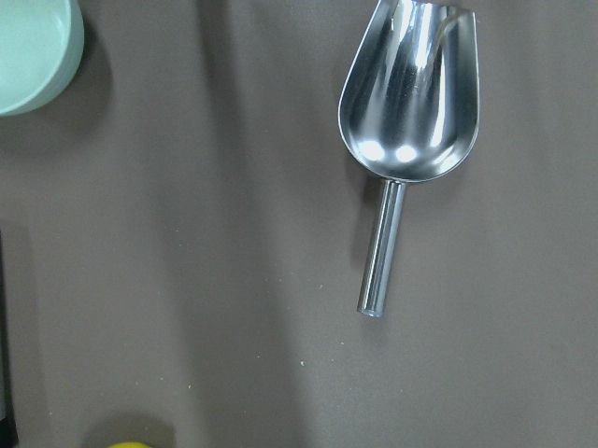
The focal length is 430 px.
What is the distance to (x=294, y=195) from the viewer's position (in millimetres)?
347

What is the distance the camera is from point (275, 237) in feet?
1.148

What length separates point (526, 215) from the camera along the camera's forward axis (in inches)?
13.18

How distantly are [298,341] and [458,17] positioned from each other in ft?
0.905

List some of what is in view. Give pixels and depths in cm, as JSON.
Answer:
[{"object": "steel scoop", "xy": [411, 92], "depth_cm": 31.6}]

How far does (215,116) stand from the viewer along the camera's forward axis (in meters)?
0.348

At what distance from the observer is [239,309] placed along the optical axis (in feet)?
1.165

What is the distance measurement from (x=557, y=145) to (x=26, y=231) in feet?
1.427

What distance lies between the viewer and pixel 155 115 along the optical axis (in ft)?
1.154

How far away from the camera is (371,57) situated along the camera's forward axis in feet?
1.018

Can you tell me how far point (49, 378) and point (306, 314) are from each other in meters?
0.230

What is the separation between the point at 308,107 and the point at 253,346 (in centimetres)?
19.9

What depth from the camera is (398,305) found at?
34.6 cm

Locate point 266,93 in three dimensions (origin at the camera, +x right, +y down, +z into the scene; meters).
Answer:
(-0.027, -0.103, 0.345)

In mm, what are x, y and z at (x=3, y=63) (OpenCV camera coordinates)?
(-241, -129, 349)

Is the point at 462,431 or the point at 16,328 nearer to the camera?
the point at 462,431

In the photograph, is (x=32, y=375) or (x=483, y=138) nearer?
(x=483, y=138)
